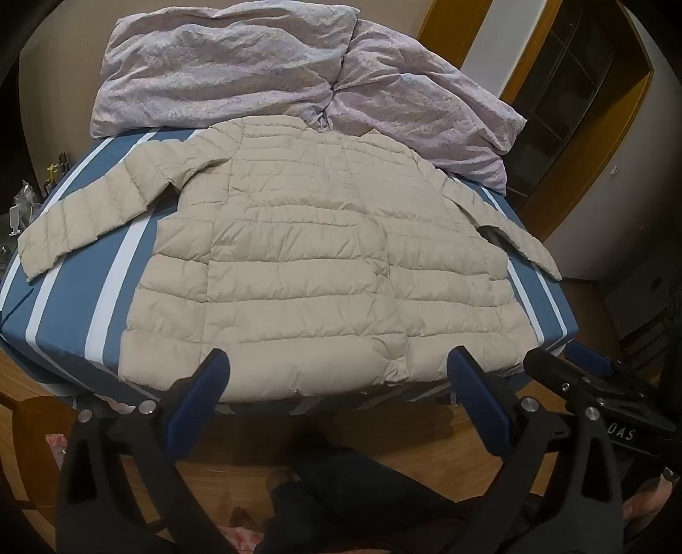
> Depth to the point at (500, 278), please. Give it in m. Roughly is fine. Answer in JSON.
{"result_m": 0.37}
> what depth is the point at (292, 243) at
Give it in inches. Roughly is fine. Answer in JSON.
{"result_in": 11}
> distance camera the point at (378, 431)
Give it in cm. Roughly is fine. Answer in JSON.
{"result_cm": 89}
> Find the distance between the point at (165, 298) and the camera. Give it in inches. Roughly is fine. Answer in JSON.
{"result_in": 9}
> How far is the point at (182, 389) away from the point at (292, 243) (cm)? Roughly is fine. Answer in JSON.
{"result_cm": 23}
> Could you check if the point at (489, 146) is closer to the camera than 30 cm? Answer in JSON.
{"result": false}
